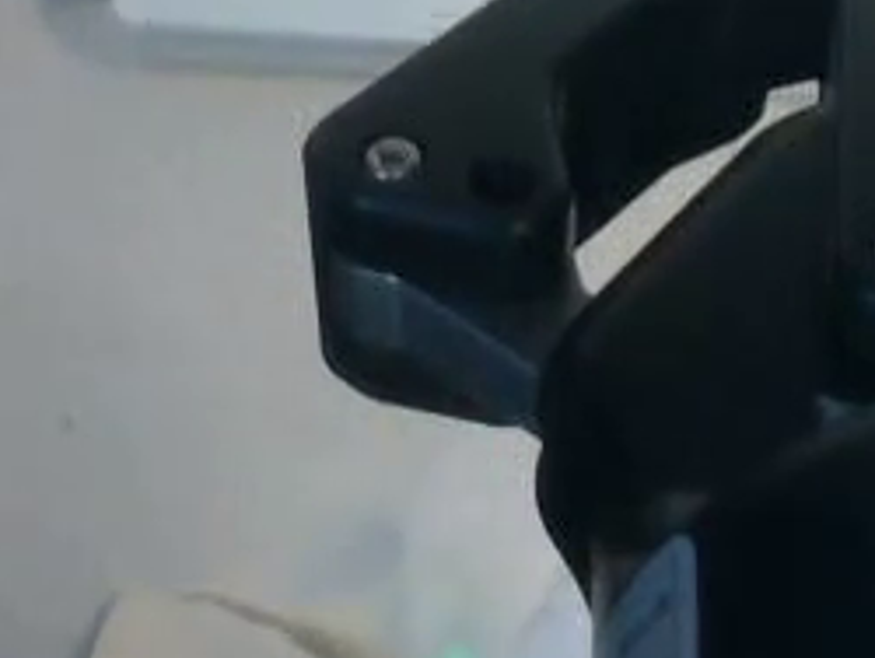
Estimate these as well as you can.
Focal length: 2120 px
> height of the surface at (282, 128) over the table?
It's 0 cm up.
